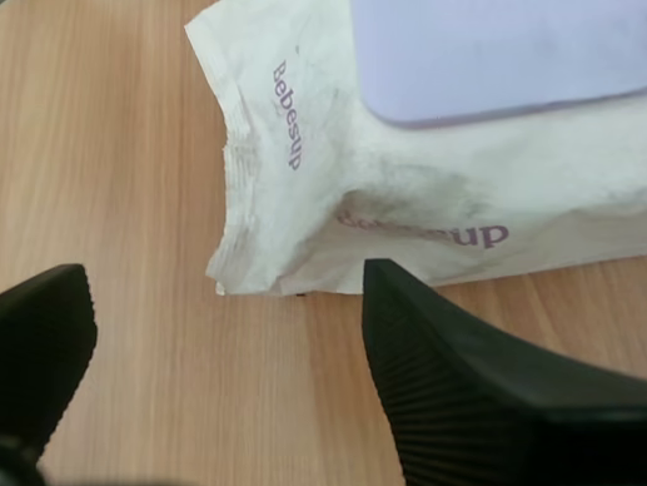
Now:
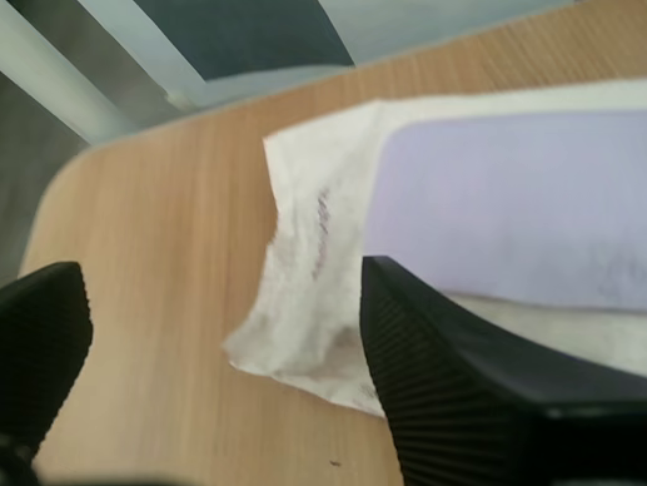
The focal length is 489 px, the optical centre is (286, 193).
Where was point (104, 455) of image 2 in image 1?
hidden
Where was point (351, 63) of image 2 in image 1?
out of view
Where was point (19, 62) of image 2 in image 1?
out of view
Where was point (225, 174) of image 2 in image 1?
[176, 10]
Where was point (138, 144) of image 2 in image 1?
out of view
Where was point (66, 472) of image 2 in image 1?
hidden
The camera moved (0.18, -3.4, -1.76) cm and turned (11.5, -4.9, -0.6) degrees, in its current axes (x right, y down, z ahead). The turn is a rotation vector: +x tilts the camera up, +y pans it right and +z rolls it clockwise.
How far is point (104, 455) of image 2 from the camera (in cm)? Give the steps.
Match in image 1: hidden, so can't triangulate
Estimated depth ≈ 24.5 cm
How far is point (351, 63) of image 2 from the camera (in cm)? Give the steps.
Match in image 1: out of view, so can't triangulate
Estimated depth ≈ 32.8 cm
